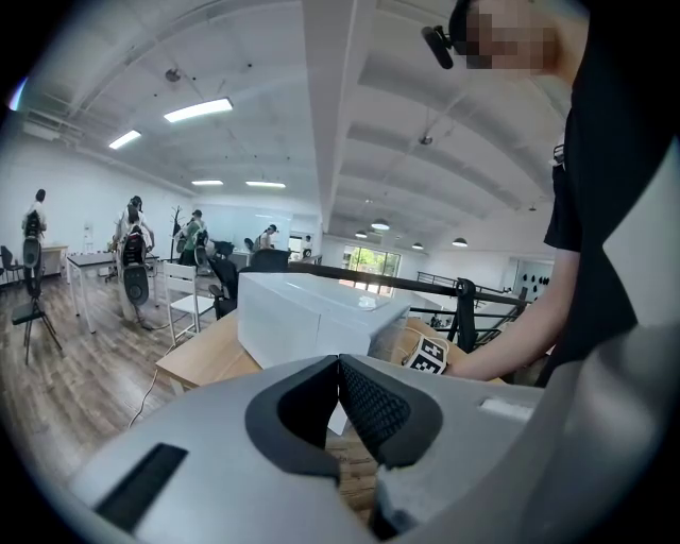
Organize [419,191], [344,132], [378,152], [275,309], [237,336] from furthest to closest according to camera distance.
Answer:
1. [419,191]
2. [378,152]
3. [344,132]
4. [237,336]
5. [275,309]

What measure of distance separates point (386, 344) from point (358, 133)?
387.8 cm

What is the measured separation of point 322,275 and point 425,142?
2261 mm

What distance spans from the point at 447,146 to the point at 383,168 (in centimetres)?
170.2

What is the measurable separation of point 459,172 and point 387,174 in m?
1.866

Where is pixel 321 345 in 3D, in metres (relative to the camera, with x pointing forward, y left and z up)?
(0.268, 0.032, -0.126)

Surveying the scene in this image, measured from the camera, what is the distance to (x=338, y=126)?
1.064m

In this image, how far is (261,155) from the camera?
12.128 ft

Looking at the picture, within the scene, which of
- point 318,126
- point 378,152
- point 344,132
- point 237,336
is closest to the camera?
point 237,336

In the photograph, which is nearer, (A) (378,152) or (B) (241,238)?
(A) (378,152)

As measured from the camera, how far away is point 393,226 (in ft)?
19.777

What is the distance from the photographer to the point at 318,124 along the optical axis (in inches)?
40.59

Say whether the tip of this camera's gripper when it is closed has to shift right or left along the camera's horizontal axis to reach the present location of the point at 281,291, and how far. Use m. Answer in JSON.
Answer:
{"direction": "left", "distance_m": 0.145}

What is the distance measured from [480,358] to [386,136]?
389.1 centimetres

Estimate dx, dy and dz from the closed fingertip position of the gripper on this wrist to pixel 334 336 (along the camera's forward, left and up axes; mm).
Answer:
(142, 17, -48)

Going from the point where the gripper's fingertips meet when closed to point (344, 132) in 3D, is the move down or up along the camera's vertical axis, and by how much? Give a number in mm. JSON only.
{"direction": "up", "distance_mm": 2931}

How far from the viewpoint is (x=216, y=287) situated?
129.6cm

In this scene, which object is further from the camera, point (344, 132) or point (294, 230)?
point (294, 230)

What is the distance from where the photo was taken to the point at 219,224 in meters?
4.705

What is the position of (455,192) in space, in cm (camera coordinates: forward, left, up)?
(388.5, -342.6, 242.6)

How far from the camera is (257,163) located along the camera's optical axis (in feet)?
13.310

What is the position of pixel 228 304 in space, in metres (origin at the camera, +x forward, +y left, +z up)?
(1.553, 1.217, -0.331)

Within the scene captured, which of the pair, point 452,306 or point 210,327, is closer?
point 210,327

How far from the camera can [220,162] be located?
12.299 ft

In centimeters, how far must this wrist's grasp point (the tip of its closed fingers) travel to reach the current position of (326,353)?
17.5

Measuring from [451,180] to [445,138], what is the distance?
1476 millimetres

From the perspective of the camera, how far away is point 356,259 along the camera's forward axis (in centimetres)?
634.8
